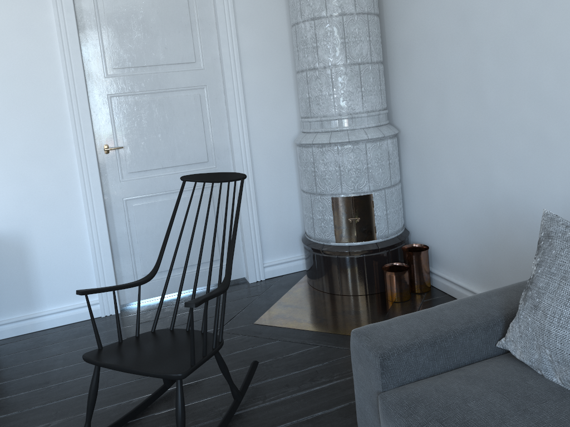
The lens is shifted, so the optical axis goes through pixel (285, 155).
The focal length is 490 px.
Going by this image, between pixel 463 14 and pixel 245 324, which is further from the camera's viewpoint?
pixel 245 324

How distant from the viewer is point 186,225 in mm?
3554

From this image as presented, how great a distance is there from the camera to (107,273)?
131 inches

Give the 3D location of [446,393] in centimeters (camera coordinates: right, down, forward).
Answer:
(49, 73, 150)

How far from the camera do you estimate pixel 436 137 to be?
9.95ft

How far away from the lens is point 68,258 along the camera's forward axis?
3.26m

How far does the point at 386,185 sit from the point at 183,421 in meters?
1.94

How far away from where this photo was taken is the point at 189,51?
3.47 m

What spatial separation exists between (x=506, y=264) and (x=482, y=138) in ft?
2.25

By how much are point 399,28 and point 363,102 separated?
1.82 feet

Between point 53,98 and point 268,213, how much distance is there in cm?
168

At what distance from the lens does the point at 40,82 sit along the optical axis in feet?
10.3

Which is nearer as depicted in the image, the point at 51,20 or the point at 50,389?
the point at 50,389

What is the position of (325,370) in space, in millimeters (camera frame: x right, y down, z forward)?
(201, 1054, 2402)

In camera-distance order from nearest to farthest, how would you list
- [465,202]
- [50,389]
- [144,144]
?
[50,389], [465,202], [144,144]

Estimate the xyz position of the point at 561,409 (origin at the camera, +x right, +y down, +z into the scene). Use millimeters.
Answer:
(778, 715, 1377)

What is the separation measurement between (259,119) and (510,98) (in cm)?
177

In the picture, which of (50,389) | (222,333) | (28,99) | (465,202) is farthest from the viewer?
(28,99)

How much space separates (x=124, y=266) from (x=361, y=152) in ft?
5.98

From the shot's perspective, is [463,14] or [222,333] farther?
[463,14]

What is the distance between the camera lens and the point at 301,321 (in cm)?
294

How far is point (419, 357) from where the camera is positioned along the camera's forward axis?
163cm

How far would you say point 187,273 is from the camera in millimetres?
3586
